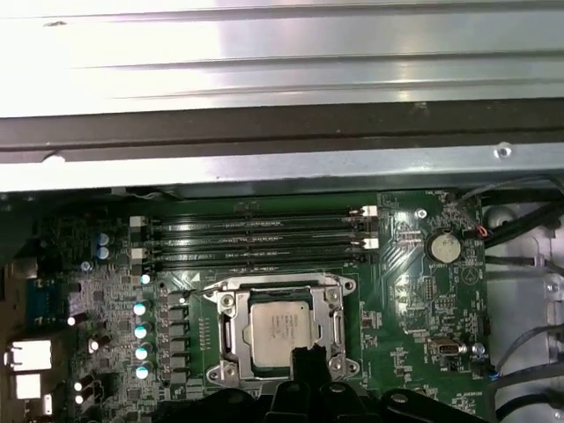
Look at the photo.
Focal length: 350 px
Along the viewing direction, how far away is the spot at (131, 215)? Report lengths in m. 0.237 meters
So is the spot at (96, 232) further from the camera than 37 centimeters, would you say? no
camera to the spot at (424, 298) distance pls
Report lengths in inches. 9.4 inches
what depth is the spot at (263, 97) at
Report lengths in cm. 26.6 centimeters
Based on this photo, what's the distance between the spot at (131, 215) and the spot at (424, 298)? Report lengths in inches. 8.2 inches
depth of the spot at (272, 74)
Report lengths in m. 0.266 meters
